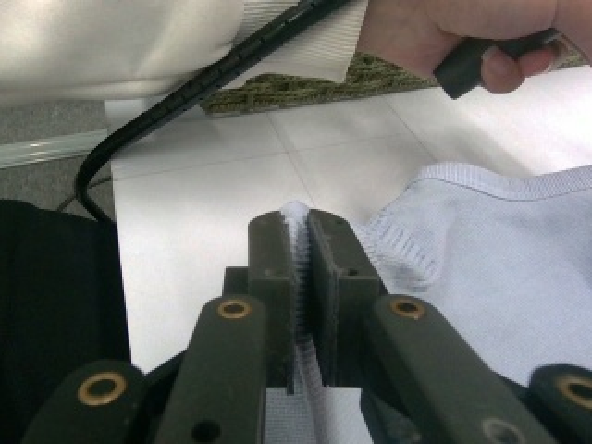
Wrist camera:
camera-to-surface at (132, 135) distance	23 centimetres
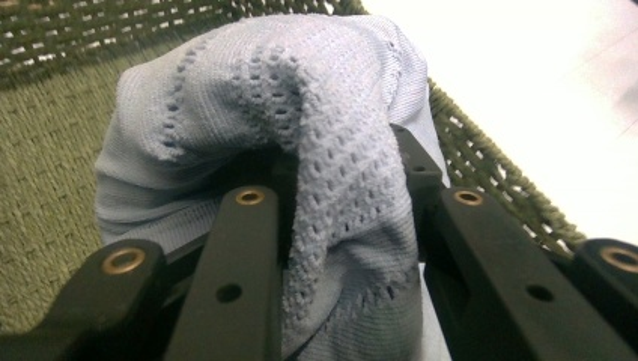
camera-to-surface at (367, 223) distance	8 centimetres
